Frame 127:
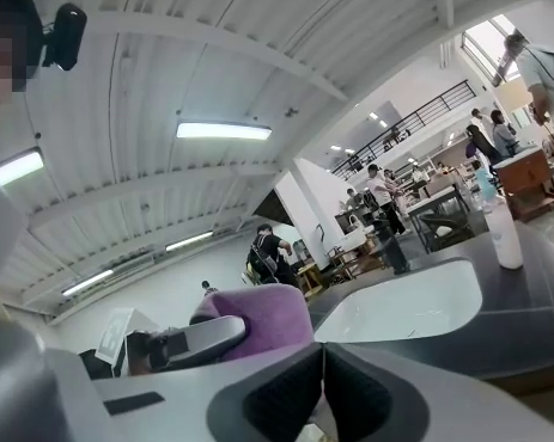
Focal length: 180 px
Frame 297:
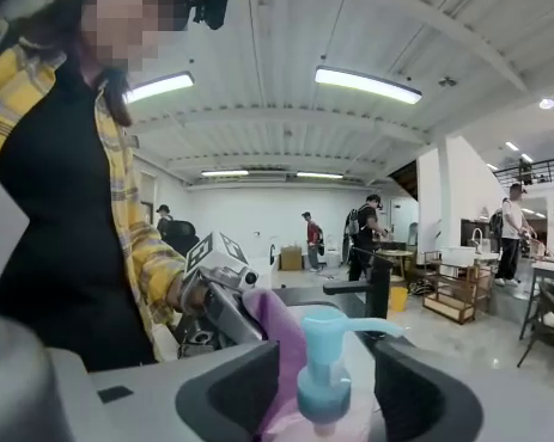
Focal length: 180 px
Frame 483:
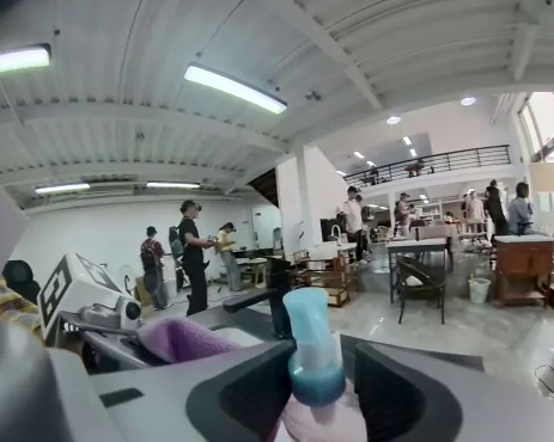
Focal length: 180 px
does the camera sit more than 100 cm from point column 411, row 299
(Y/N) Y.
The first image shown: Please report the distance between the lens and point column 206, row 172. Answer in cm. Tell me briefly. Approximately 299 cm.
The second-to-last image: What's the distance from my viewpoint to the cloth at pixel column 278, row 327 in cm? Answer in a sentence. The camera is 15 cm from the cloth at pixel column 278, row 327.
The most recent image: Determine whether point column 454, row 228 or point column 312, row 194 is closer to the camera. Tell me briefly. Point column 454, row 228, by the look of it.
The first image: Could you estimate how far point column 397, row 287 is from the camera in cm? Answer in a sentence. Point column 397, row 287 sits about 44 cm away.
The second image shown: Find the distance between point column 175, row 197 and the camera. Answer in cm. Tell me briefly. Looks like 535 cm.
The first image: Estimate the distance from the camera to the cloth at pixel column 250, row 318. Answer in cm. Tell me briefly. Looks like 16 cm.
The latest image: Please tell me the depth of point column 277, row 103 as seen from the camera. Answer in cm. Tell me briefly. Looks like 204 cm.
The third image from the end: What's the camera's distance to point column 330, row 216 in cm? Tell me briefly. 331 cm, roughly.
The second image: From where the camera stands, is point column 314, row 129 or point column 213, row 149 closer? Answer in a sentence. Point column 314, row 129 is closer to the camera.
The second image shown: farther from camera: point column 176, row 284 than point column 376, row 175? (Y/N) N.
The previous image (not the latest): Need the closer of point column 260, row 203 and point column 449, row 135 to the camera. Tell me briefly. Going with point column 449, row 135.
